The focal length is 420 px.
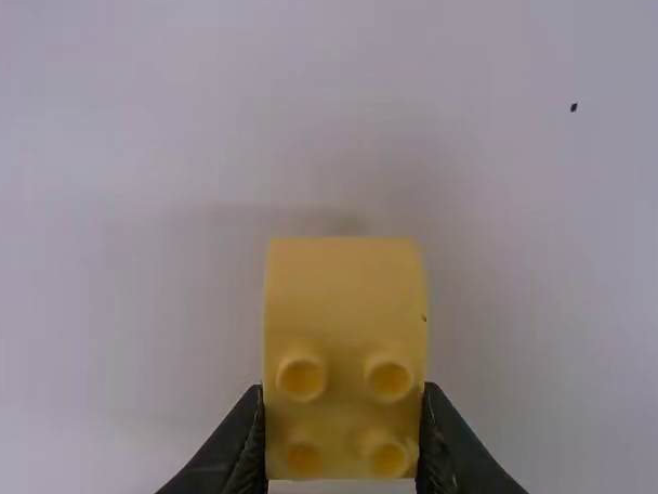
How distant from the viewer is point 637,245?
0.333 ft

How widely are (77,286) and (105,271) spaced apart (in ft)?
0.04

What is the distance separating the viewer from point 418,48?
10.2 centimetres

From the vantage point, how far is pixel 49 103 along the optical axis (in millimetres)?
118

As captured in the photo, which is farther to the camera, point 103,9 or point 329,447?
point 103,9

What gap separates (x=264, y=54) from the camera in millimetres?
107

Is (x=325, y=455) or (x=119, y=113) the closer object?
(x=325, y=455)

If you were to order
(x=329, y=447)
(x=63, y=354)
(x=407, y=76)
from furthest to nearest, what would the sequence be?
(x=63, y=354)
(x=407, y=76)
(x=329, y=447)

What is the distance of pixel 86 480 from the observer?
0.14 m

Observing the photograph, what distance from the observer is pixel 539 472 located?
0.375ft

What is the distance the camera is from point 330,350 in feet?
0.27

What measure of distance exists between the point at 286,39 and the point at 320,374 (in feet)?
0.26

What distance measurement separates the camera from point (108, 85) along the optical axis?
0.375ft

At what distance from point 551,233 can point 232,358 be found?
9.2cm

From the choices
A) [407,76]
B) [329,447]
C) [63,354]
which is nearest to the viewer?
[329,447]

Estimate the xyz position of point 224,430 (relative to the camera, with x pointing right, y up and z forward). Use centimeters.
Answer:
(-1.8, -3.1, 7.0)

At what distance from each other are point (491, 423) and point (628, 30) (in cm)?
10.1

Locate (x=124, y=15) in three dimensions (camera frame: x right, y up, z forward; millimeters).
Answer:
(-53, 60, 111)

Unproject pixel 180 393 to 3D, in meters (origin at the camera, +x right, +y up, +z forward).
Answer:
(-0.045, -0.044, 0.126)

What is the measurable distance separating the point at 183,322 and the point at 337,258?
0.06 meters

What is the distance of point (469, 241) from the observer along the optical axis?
0.11 metres

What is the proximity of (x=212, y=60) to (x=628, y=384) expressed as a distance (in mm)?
136
